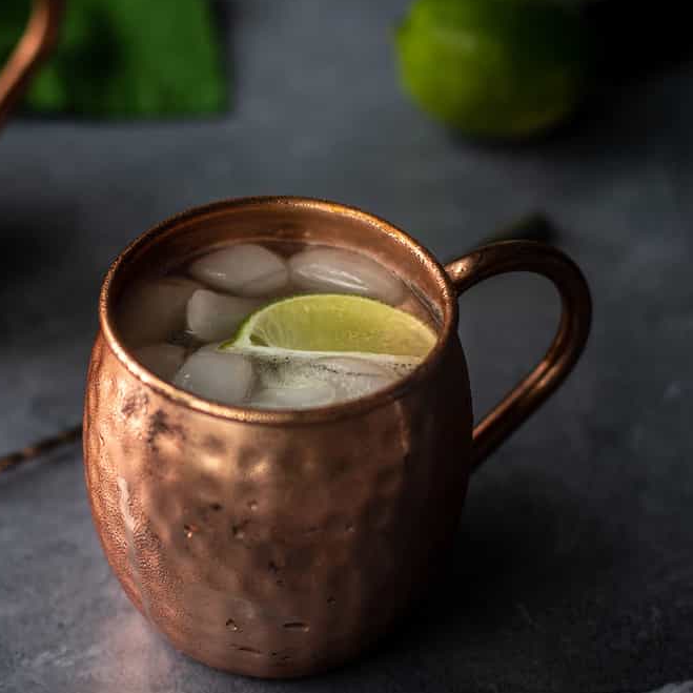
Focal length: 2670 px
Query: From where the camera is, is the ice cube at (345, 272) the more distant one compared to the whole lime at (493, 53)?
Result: No.
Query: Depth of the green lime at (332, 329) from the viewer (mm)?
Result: The z-distance from the camera to the green lime at (332, 329) is 651 millimetres.
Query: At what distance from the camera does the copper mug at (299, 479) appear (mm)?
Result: The camera sees the copper mug at (299, 479) at a depth of 608 millimetres.
